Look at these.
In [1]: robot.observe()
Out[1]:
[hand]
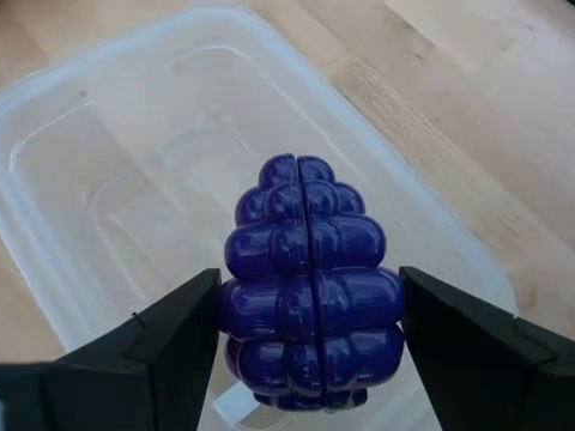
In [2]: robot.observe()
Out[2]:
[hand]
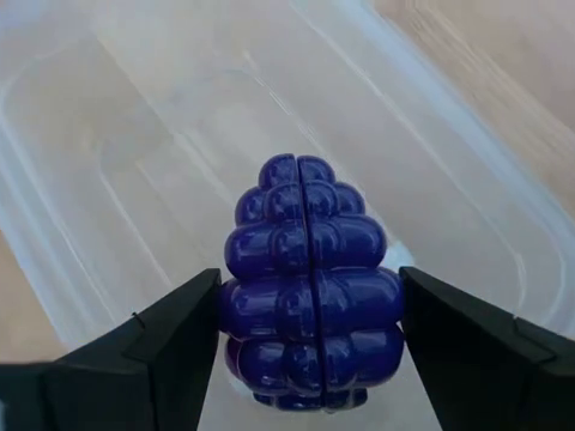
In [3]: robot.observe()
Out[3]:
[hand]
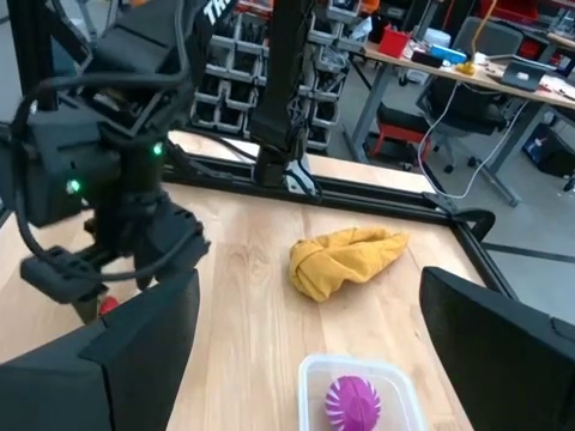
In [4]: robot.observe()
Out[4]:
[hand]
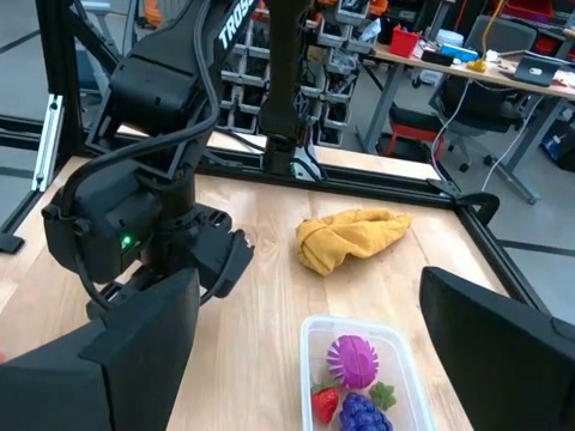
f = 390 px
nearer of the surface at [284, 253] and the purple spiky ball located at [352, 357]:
the purple spiky ball located at [352, 357]
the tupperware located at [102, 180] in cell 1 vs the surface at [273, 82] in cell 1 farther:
the surface at [273, 82] in cell 1
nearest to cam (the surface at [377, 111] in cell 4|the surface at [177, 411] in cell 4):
the surface at [177, 411] in cell 4
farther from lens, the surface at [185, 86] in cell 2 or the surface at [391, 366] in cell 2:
the surface at [185, 86] in cell 2
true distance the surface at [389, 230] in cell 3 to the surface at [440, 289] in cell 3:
62.2 cm
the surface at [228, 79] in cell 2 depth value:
17.4 cm
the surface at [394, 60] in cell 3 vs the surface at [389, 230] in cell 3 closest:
the surface at [389, 230] in cell 3
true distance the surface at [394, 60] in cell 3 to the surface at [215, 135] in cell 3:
170.9 cm
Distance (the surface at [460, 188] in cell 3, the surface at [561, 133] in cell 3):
171.7 cm
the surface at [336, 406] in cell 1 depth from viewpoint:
8.5 cm
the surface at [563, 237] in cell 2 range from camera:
16.3 cm
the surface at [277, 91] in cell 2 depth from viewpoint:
17.4 cm
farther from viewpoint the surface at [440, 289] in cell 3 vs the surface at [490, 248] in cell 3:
the surface at [490, 248] in cell 3
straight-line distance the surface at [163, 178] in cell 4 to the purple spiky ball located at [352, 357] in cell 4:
26.9 cm
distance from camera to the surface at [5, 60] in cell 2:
17.1 cm
